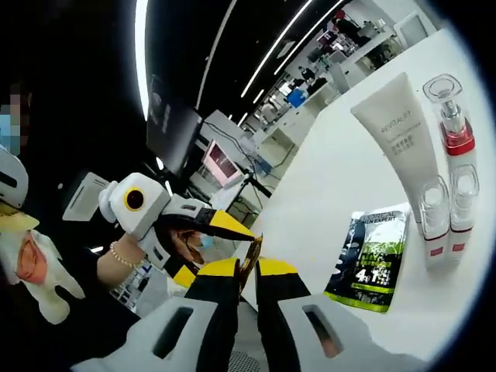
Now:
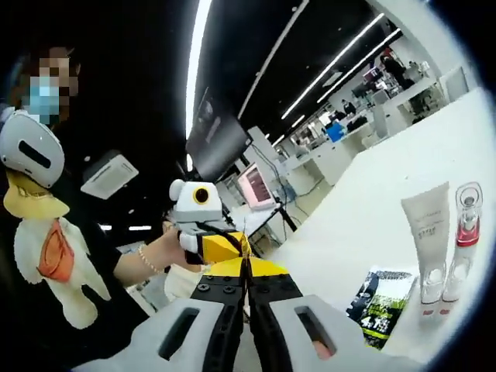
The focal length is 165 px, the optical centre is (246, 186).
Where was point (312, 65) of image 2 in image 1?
[262, 39]
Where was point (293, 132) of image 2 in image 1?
[256, 108]
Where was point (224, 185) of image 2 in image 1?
[199, 175]
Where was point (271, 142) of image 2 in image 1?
[236, 122]
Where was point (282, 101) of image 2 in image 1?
[238, 80]
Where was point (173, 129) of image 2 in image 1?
[134, 132]
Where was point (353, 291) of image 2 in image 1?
[338, 245]
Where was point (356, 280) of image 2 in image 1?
[340, 231]
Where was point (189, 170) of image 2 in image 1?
[160, 168]
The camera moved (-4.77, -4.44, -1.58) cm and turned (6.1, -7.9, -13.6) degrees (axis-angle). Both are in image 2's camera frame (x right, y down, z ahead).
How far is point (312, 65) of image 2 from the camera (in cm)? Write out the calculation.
In image 1: (262, 39)
Lens distortion: too large to triangulate
Depth ≈ 321.6 cm
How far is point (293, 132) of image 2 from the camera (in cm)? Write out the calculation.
In image 1: (256, 108)
Lens distortion: too large to triangulate
Depth ≈ 509.0 cm
